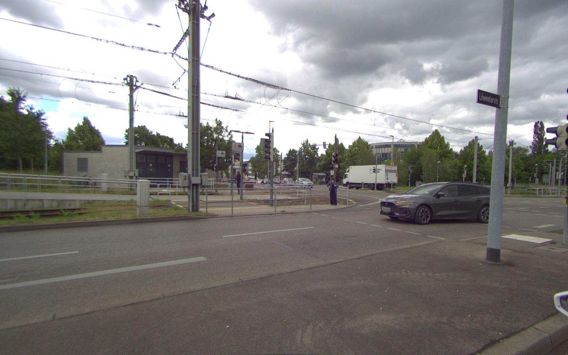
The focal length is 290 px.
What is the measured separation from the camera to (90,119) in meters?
41.5

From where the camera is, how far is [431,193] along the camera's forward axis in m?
10.4

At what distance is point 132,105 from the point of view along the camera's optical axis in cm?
2175

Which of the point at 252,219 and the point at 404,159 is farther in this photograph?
the point at 404,159

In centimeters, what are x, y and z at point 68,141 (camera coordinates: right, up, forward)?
(-2477, 422, 3320)

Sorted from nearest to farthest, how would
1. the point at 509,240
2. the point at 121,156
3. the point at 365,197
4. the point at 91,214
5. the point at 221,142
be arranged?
the point at 509,240, the point at 91,214, the point at 365,197, the point at 121,156, the point at 221,142

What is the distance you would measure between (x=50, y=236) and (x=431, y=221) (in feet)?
36.5

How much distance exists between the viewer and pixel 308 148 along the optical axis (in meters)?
76.8

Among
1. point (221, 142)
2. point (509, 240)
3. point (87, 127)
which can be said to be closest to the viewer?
point (509, 240)

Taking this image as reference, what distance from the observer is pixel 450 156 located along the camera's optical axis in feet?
216

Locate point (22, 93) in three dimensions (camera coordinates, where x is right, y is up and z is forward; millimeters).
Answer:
(-22454, 7062, 24771)

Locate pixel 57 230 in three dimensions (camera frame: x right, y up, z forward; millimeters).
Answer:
(-5785, -1251, 7383)

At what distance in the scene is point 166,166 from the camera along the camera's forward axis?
3131 centimetres

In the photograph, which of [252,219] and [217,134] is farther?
[217,134]

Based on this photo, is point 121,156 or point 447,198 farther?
point 121,156

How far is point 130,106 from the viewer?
22.0 meters

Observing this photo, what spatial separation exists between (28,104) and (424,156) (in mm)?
57703

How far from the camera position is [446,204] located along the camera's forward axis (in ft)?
34.1

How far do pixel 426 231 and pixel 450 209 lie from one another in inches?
112

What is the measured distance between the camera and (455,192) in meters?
10.9

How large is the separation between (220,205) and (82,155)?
2186cm

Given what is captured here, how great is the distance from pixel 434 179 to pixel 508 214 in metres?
46.4

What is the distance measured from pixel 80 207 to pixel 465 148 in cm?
7427
